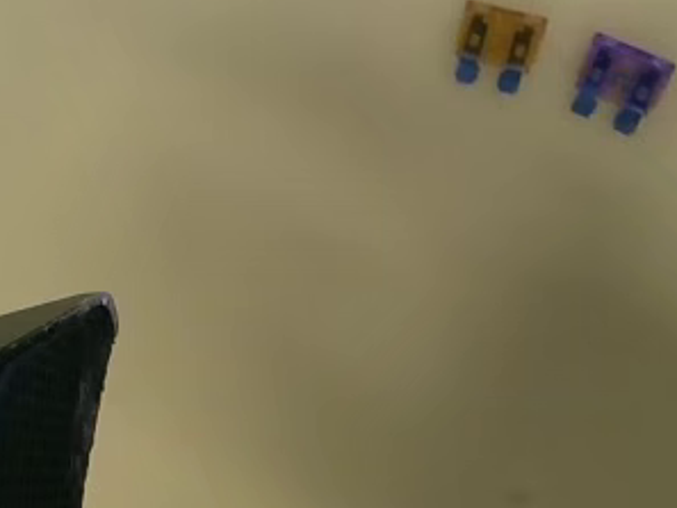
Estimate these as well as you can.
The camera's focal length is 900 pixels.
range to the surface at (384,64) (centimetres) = 20
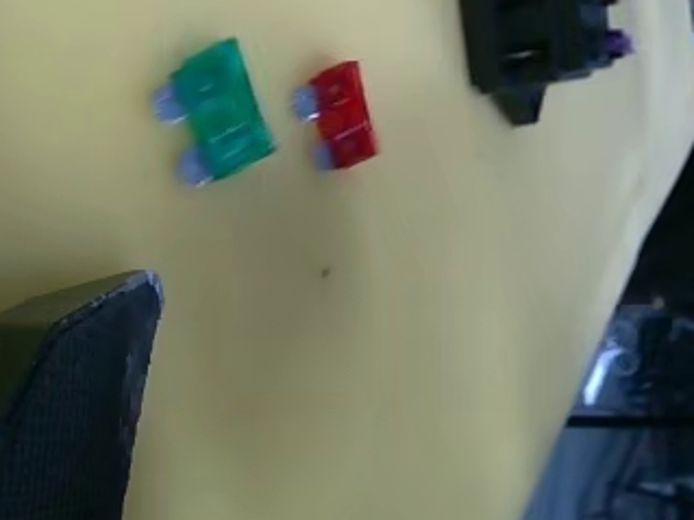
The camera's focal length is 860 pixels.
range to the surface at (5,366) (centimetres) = 7
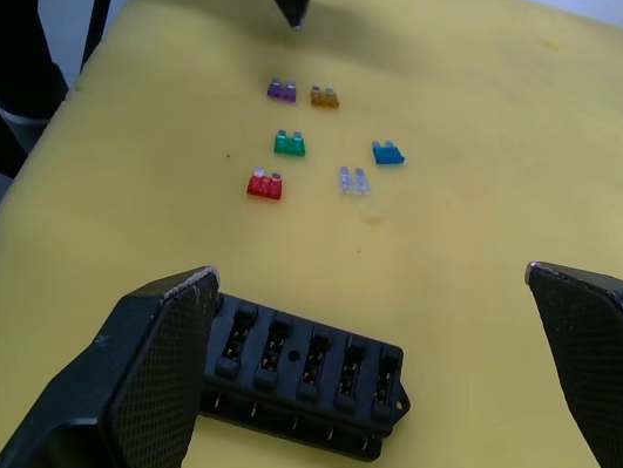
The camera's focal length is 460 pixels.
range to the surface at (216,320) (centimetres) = 18
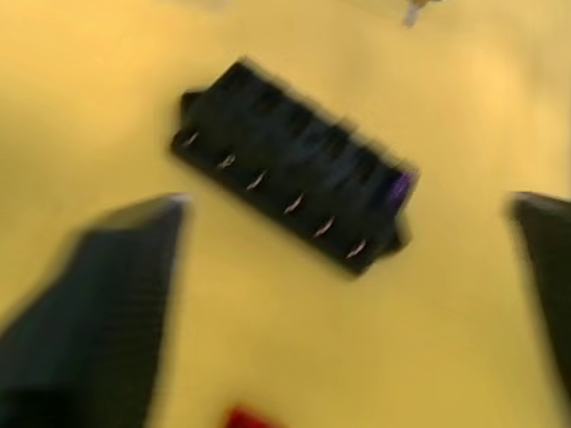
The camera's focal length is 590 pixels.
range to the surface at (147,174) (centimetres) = 22
